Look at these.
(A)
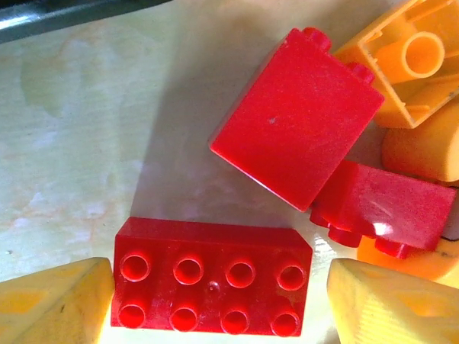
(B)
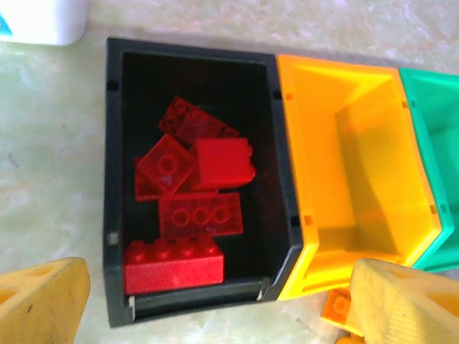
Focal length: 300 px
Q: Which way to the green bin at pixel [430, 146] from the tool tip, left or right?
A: right
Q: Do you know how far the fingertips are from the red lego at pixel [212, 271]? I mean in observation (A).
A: 0.6 centimeters
